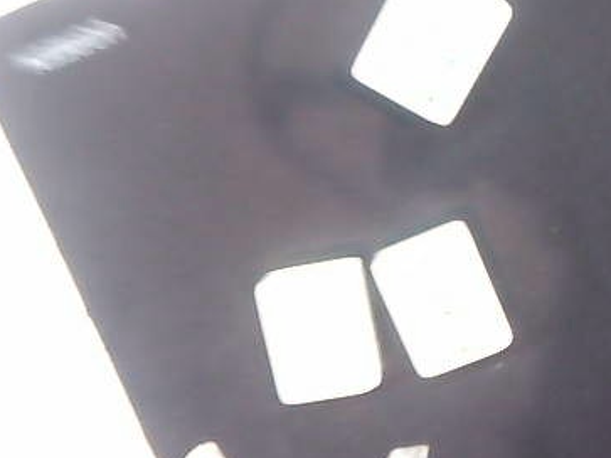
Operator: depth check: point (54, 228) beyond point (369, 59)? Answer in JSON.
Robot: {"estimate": true}
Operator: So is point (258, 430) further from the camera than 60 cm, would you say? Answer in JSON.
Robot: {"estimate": false}
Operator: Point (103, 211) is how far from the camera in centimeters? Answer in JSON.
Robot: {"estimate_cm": 29.3}
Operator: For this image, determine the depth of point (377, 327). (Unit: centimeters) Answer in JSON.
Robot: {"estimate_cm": 28.5}
